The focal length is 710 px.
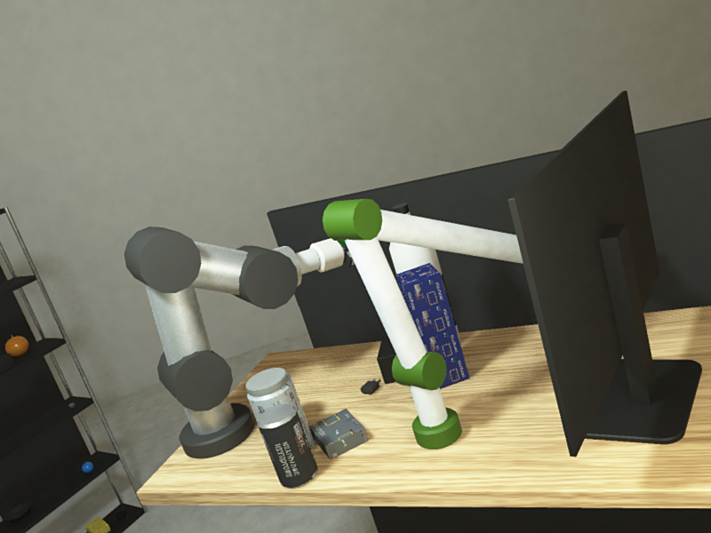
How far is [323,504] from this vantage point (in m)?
1.12

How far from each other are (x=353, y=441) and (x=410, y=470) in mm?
138

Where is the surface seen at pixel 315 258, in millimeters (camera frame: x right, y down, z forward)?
(-80, -17, 1408)

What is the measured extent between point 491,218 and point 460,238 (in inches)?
21.64

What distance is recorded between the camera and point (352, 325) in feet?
6.12

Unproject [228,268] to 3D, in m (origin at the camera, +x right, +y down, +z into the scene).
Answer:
(-0.232, 0.004, 1.300)

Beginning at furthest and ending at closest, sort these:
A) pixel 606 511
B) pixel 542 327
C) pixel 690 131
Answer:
1. pixel 606 511
2. pixel 690 131
3. pixel 542 327

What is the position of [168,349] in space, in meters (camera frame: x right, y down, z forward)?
(-0.341, 0.152, 1.294)

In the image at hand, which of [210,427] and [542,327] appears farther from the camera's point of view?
[210,427]

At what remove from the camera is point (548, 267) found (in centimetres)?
83.2

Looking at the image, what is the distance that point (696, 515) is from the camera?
1719 millimetres

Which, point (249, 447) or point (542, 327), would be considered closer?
point (542, 327)

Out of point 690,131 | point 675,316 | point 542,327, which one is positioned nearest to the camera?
point 542,327

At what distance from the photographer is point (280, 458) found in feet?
3.69

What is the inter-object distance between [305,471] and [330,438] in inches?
3.34

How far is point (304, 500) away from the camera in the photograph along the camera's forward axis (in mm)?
1136

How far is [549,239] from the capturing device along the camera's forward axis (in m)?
0.84

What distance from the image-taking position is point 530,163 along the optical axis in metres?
1.53

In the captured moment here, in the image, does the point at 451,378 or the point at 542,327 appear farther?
the point at 451,378

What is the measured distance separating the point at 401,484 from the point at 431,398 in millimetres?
139

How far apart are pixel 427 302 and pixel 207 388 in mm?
432

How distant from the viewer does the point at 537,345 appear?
135.4cm

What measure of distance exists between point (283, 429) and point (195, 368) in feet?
0.85
